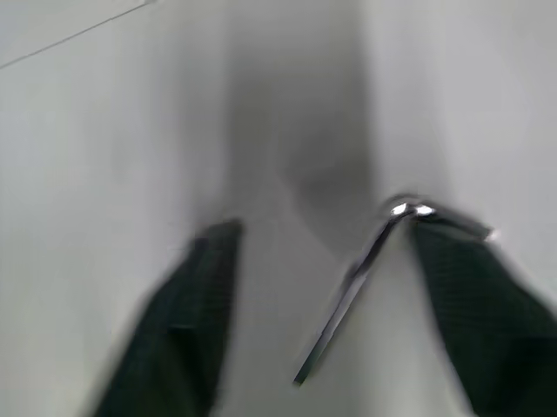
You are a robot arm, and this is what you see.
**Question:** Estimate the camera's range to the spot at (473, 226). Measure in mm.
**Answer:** approximately 94 millimeters

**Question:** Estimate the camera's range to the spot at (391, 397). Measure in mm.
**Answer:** approximately 83 millimeters

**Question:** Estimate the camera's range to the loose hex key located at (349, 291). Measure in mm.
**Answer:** approximately 92 millimeters

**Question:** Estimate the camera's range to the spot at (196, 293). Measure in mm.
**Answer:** approximately 66 millimeters

